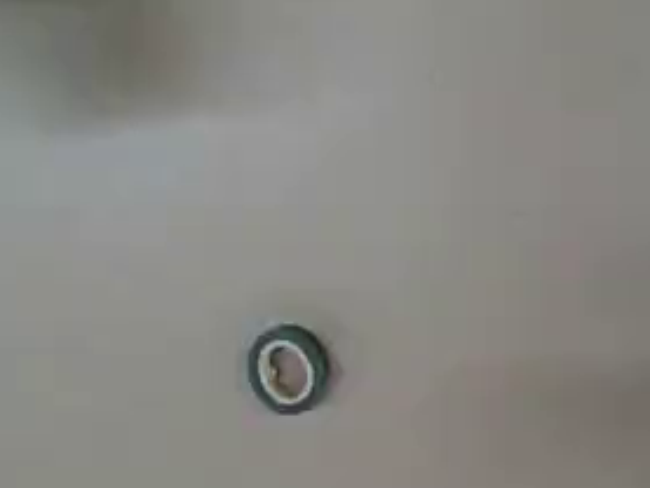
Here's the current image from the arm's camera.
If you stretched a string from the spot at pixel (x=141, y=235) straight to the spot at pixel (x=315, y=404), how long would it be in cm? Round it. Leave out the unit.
16

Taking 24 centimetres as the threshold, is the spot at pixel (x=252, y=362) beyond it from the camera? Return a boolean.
True

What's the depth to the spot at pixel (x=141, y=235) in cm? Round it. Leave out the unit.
60

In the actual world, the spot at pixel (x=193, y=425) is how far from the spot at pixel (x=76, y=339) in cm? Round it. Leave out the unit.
10

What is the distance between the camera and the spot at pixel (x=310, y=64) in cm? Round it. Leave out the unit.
58

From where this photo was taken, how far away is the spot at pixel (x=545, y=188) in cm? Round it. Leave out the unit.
56

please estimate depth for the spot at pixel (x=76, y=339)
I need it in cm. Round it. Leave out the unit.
62

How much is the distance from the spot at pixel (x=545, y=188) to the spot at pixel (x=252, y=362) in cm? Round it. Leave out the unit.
22

